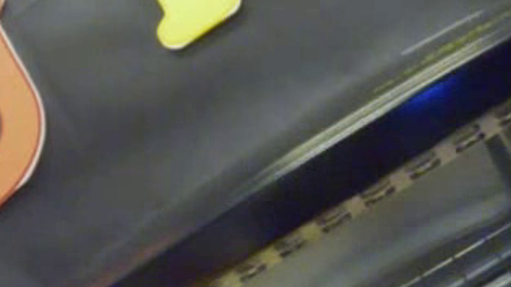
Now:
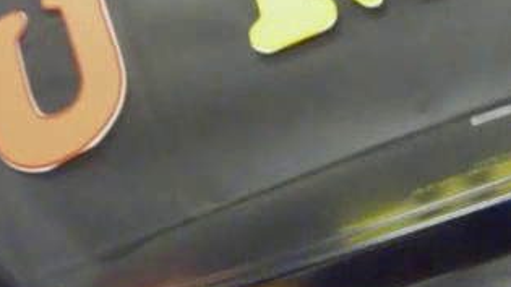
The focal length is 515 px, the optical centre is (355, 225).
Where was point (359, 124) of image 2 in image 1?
[284, 99]
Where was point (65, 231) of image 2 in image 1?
[19, 273]
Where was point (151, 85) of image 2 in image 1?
[69, 106]
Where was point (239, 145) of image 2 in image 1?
[170, 145]
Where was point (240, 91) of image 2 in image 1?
[160, 92]
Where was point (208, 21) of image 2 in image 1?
[113, 30]
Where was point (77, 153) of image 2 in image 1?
[11, 191]
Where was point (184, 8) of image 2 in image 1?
[86, 22]
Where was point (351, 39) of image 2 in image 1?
[259, 18]
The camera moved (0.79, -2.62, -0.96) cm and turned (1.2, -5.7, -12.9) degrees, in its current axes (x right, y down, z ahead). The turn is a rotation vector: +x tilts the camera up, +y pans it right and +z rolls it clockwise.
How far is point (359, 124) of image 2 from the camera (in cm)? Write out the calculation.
Same point in image 1: (284, 99)
Lens distortion: too large to triangulate
Depth by eye: about 60.8 cm
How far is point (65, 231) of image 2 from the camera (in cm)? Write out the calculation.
Same point in image 1: (19, 273)
Lens distortion: too large to triangulate
Depth by eye: about 68.8 cm
